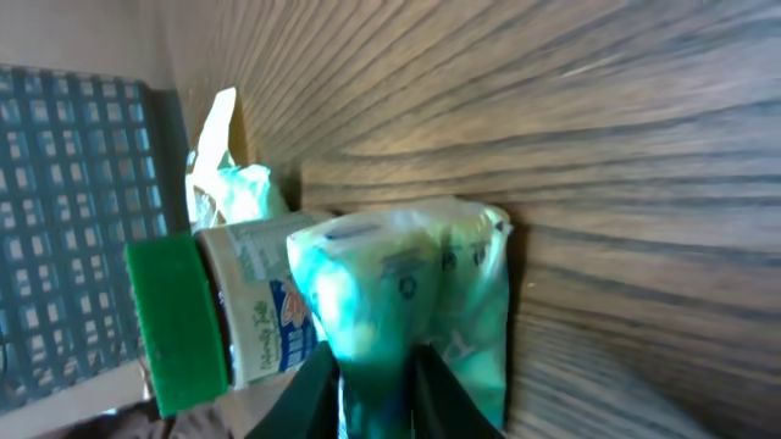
How much do I need to move up or down, in my own frame, to center the gripper on the teal wrapper at 399,268?
1.1 inches up
How far back from the lens is the teal wrapper at 399,268?
about 3.2 inches
How far is the teal wrapper at 399,268 displaced sideways from the gripper fingers?
0.1 inches to the right
